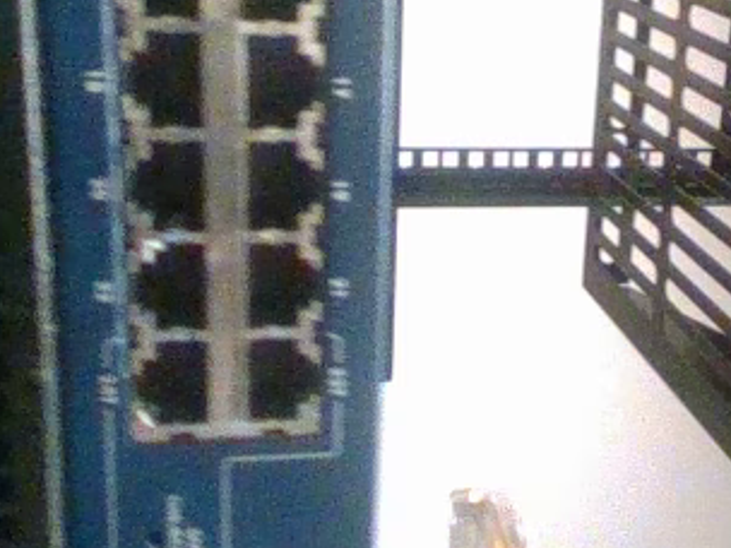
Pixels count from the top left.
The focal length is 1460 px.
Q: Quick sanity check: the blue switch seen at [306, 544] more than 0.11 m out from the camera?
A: yes
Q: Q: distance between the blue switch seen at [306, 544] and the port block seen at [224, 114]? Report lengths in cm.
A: 6.5 cm
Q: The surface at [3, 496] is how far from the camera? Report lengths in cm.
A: 19.7 cm
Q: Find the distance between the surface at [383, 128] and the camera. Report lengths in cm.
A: 20.0 cm
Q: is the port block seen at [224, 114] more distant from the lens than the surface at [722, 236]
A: no
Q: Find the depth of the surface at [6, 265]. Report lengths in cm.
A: 18.7 cm
